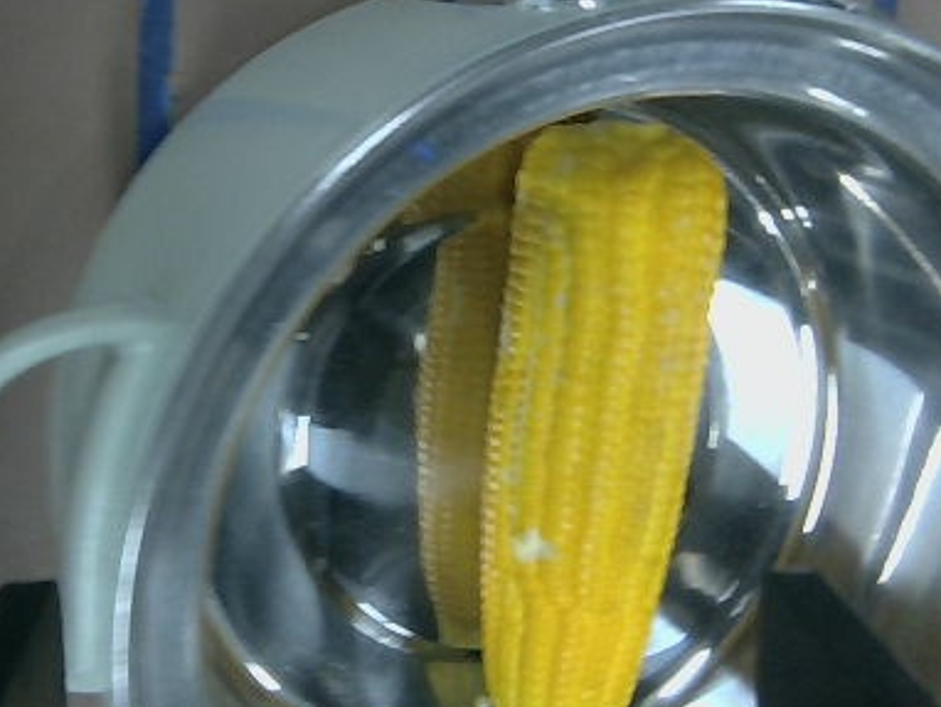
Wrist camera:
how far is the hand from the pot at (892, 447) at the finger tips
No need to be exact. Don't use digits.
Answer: Nine inches.
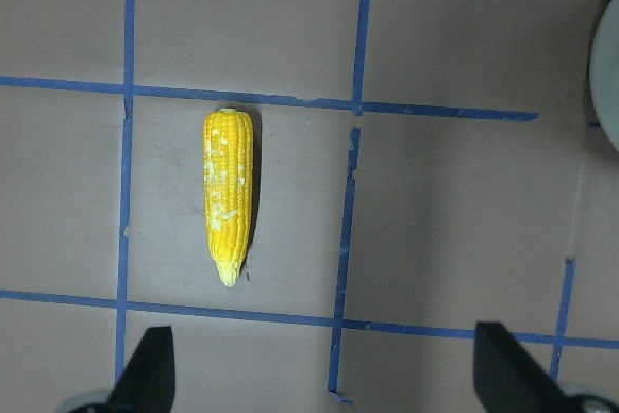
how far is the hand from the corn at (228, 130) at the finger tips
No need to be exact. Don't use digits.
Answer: Thirteen inches.
